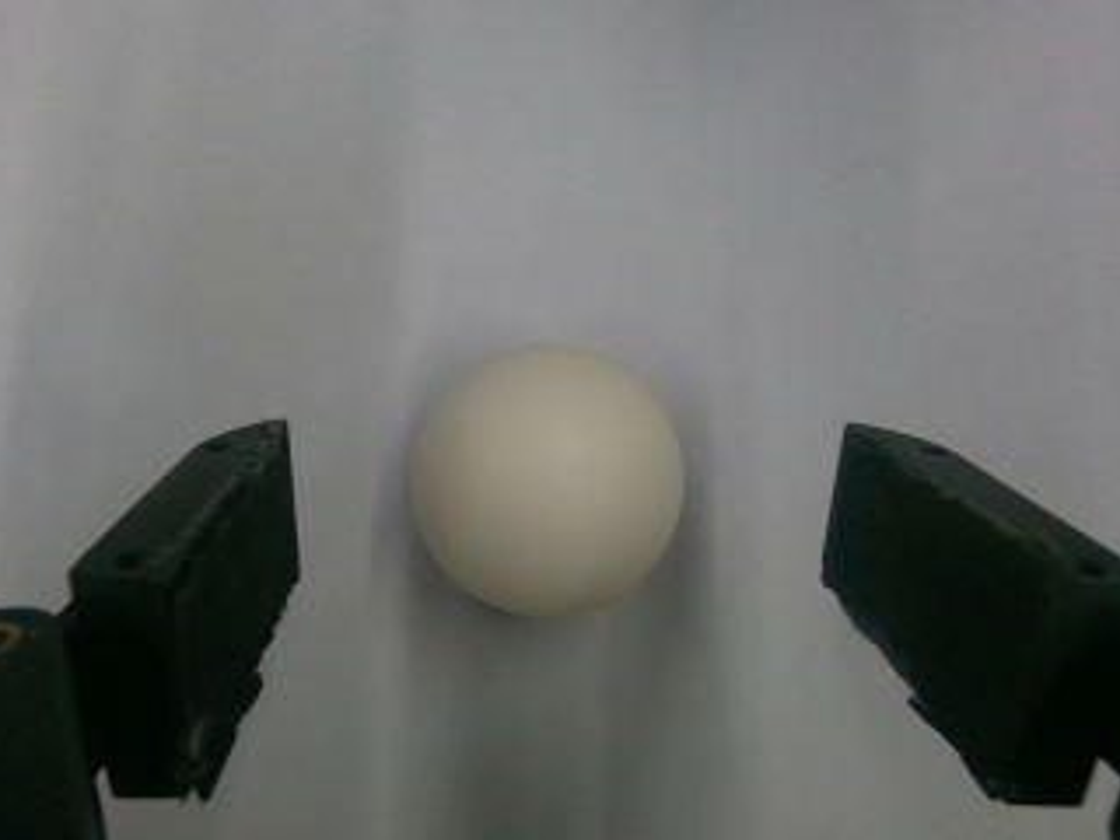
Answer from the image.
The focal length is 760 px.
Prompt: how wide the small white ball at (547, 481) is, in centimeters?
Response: Approximately 4.0 centimeters.

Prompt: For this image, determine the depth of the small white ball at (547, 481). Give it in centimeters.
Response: 10.1 centimeters from the camera.

